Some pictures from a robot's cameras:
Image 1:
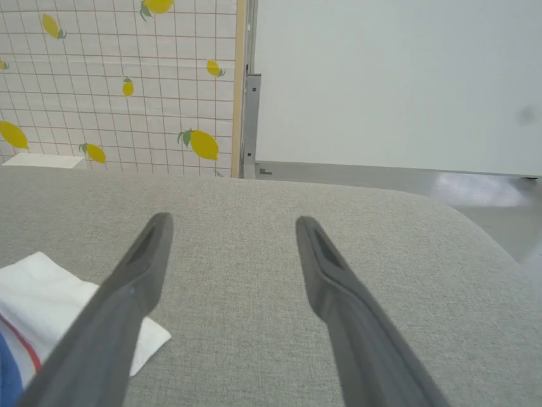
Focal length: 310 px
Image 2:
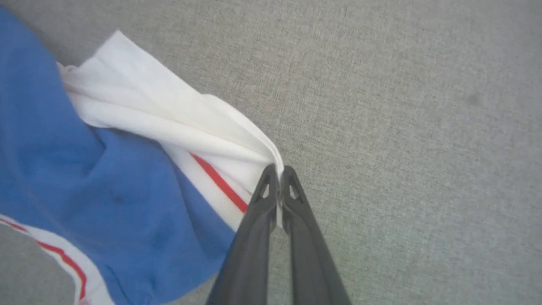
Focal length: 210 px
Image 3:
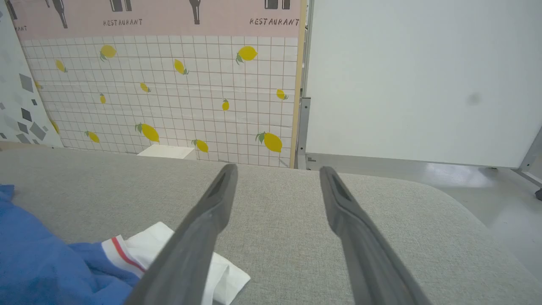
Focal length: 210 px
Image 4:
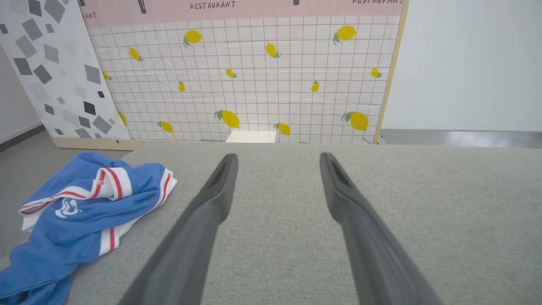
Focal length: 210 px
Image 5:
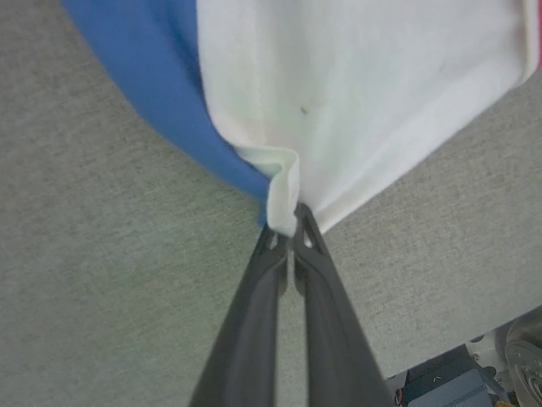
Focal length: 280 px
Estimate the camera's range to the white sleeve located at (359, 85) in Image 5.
Around 0.094 m

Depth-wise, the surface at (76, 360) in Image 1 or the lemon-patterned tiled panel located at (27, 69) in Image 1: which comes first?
The surface at (76, 360) in Image 1

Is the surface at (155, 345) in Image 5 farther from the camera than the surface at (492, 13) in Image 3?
No

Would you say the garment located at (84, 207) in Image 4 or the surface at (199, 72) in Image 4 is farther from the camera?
The surface at (199, 72) in Image 4

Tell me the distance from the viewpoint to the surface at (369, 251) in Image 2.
Around 0.116 m

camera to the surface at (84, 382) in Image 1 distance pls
Around 0.059 m

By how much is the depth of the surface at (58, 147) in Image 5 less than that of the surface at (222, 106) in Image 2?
0.041 m

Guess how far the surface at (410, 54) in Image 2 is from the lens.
Around 0.150 m

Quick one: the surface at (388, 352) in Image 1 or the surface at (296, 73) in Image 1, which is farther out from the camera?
The surface at (296, 73) in Image 1

